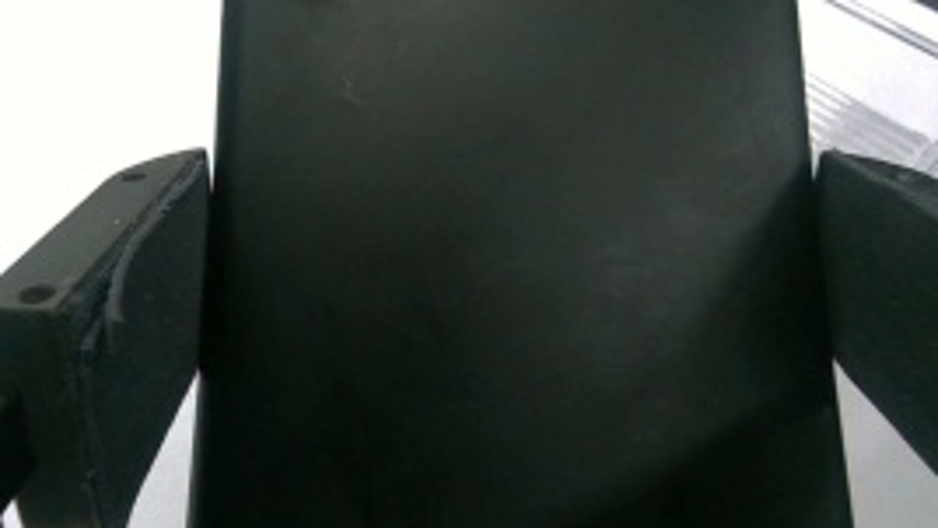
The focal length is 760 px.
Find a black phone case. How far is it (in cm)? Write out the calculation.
Location: (519, 414)
Opposite edges: (218, 185), (810, 185)
Size in pixels = 810 − 218 = 592 px
True size ≈ 6.7 cm
Distance = focal length × true size / size in pixels = 760 × 6.7 / 592 = 8.6 cm
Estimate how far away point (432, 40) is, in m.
0.089
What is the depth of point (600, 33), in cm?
8.9
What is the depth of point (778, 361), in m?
0.080
